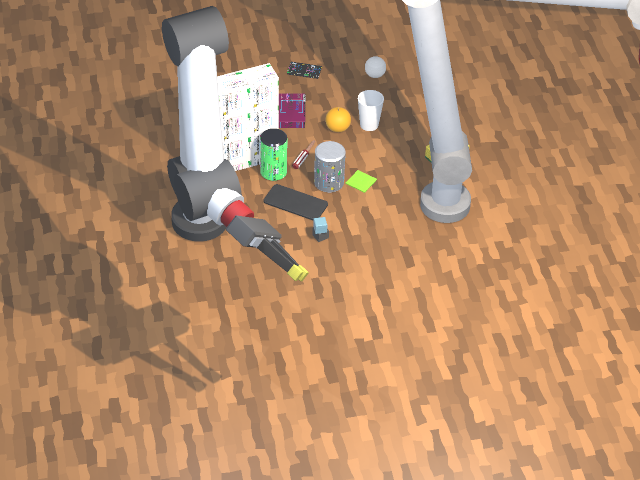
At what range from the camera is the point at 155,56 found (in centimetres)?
427.9

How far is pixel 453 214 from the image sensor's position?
12.595 ft

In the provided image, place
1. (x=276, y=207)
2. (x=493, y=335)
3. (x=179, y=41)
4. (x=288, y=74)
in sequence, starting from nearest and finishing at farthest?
(x=179, y=41) < (x=493, y=335) < (x=276, y=207) < (x=288, y=74)

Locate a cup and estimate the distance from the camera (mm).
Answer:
[370,109], 4024 mm

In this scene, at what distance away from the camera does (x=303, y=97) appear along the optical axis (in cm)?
414.1

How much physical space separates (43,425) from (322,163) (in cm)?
94.7

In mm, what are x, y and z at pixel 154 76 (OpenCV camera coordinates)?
(-438, -432, 4221)

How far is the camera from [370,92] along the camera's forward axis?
406.5cm

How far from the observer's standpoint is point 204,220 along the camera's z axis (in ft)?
12.428

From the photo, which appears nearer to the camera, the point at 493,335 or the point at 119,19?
the point at 493,335

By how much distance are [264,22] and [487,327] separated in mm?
1225

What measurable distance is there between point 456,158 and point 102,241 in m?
0.860

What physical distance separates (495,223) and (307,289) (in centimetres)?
50.7

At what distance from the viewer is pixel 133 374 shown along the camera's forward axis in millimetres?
3512

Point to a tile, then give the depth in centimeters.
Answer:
(361,181), 395.2 centimeters

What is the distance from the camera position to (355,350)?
140.71 inches

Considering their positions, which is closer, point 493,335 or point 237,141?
point 493,335

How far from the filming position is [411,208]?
389.5 cm

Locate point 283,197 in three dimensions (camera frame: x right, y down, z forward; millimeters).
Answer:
(-89, -104, 3900)
